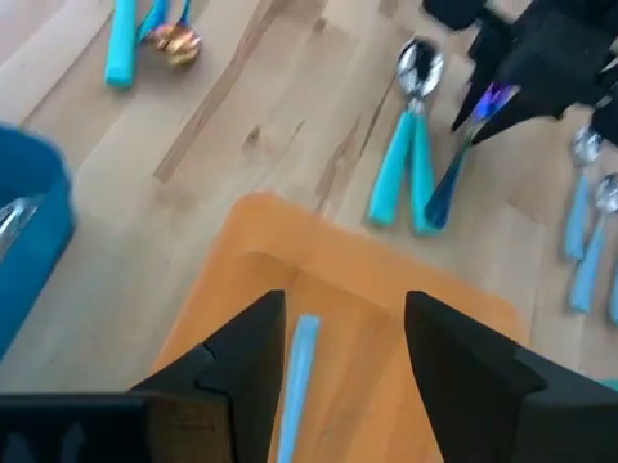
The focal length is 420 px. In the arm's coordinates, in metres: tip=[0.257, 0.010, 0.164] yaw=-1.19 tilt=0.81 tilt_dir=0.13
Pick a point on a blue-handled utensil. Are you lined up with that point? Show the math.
Blue-handled utensil: at (303, 345)
Going straight down, the gripper lands at: (255, 376)
Offset right in the picture ≈ 0.029 m
Offset up in the picture ≈ 0.019 m
Picture right, in the arm's axes = (cos(yaw), sin(yaw)) = (cos(-1.19), sin(-1.19)) = (0.372, -0.928)
Picture up, in the arm's axes = (-sin(yaw), cos(yaw)) = (0.928, 0.372)
Move = offset right × picture right + offset up × picture up = 0.029 × (0.372, -0.928) + 0.019 × (0.928, 0.372) = (0.028, -0.020) m
Target = tip + move = (0.257, 0.010) + (0.028, -0.020) = (0.285, -0.010) m
Length of the move = √(0.028² + (-0.020)²) = 0.034 m
Lined up (within 0.02 m)? 0.034 ≥ 0.02, so no
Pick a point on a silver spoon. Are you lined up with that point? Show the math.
Silver spoon: at (609, 194)
Going straight down, the gripper lands at: (255, 376)
Offset right in the picture ≈ 0.329 m
Offset up in the picture ≈ 0.172 m
Picture right, in the arm's axes = (cos(yaw), sin(yaw)) = (cos(-1.19), sin(-1.19)) = (0.372, -0.928)
Picture up, in the arm's axes = (-sin(yaw), cos(yaw)) = (0.928, 0.372)
Move = offset right × picture right + offset up × picture up = 0.329 × (0.372, -0.928) + 0.172 × (0.928, 0.372) = (0.282, -0.241) m
Target = tip + move = (0.257, 0.010) + (0.282, -0.241) = (0.539, -0.231) m
Length of the move = √(0.282² + (-0.241)²) = 0.371 m
Lined up (within 0.02 m)? 0.371 ≥ 0.02, so no
